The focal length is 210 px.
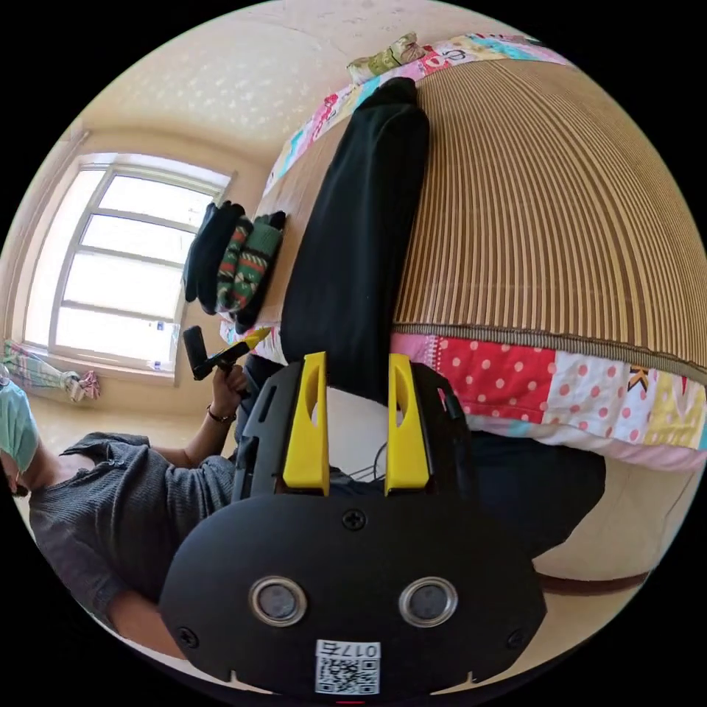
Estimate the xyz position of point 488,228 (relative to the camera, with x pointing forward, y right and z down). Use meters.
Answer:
(0.165, 0.144, -0.140)

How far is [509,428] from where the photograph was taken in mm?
167

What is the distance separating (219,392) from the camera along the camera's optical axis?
429 mm

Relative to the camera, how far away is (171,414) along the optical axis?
128.7 centimetres

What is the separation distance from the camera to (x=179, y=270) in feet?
4.17

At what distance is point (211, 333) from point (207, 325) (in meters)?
0.08

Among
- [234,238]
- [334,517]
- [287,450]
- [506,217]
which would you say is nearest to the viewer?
[334,517]

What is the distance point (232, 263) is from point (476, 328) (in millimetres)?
649

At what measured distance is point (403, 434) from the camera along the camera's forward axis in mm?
72

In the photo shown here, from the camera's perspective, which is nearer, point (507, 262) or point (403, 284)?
point (507, 262)

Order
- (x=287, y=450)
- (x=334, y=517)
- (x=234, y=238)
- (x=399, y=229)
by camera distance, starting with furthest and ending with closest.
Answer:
(x=234, y=238), (x=399, y=229), (x=287, y=450), (x=334, y=517)

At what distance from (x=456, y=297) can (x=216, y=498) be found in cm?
48.1

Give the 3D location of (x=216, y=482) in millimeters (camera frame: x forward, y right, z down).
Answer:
(307, -269, 239)

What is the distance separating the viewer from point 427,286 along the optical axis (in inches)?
8.36

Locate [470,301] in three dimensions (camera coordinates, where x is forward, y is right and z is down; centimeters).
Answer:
(17.6, 11.4, -5.7)

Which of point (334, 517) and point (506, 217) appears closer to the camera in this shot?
point (334, 517)

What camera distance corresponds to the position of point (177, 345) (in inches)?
51.56

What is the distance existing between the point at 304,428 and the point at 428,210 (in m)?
0.29

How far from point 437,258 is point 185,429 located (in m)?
1.84

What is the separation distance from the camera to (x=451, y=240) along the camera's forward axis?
0.19 m

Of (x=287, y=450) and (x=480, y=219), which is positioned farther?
(x=480, y=219)

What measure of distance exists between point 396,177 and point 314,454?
0.35 m

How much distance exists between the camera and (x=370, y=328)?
0.784 ft
